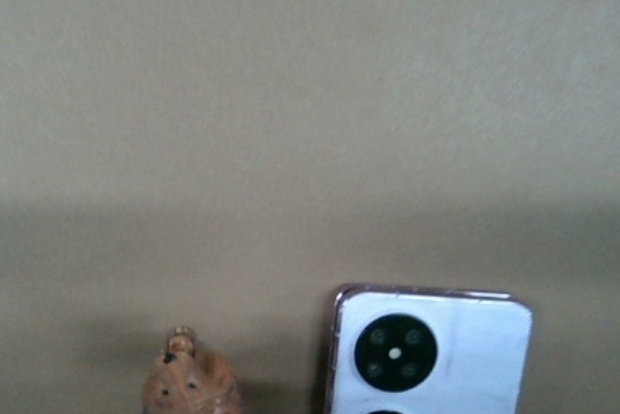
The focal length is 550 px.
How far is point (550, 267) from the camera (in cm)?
21.5
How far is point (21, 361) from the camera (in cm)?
22.9
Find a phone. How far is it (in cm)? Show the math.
Location: (427, 361)
Opposite edges: (328, 382), (516, 400)
Size in the image = √((516 - 328)² + (400 - 382)²) = 189 px
Real size ≈ 7.3 cm
Depth = focal length · real size / size in the image = 550 · 7.3 / 189 = 21.2 cm
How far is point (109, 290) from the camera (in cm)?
22.2
